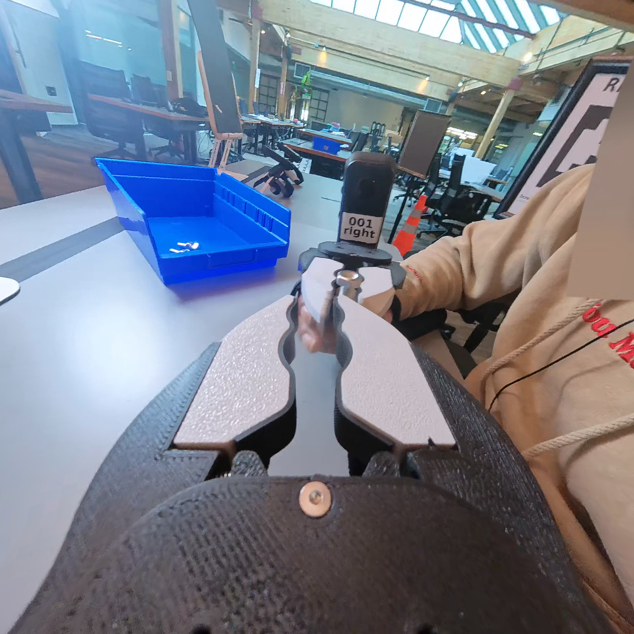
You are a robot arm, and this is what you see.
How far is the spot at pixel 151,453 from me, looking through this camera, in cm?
~6.1 centimetres

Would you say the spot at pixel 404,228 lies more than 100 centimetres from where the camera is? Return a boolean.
true

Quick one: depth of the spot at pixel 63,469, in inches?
~7.2 inches

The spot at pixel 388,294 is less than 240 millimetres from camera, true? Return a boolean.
true

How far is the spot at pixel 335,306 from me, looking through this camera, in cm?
~12.1 centimetres

